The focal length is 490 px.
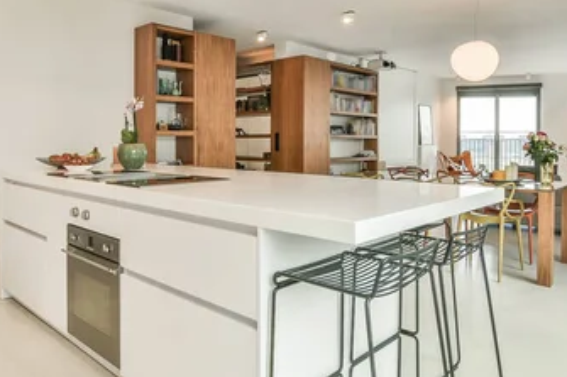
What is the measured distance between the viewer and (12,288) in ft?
10.5

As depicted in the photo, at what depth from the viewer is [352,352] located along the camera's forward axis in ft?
6.31

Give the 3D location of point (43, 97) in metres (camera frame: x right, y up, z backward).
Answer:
(-2.18, 0.84, -4.35)

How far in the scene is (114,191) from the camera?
210 centimetres

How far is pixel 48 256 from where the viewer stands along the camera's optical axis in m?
2.71

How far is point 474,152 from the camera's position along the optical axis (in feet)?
36.1

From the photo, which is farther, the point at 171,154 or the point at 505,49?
the point at 505,49

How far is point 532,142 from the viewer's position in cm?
434

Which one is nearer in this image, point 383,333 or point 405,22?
point 383,333

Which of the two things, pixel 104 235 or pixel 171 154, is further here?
pixel 171 154

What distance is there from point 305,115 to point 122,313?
180 inches

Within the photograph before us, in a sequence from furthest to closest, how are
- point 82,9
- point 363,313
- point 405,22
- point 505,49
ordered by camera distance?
point 505,49
point 405,22
point 82,9
point 363,313

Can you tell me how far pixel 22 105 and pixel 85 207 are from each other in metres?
2.45

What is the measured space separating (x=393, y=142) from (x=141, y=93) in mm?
4947

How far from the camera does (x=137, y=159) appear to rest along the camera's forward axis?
9.70 ft

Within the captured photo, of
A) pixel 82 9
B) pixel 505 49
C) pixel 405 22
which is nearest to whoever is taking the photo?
pixel 82 9

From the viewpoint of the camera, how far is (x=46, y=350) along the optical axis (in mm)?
2597

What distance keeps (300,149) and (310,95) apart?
29.3 inches

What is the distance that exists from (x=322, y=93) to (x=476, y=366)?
15.4 feet

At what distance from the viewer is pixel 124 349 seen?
2157 mm

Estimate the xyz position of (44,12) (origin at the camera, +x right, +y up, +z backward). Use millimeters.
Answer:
(-2163, 1604, -4276)

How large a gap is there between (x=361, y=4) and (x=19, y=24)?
322cm

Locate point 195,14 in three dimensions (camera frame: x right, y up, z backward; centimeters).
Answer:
(-98, 196, -527)
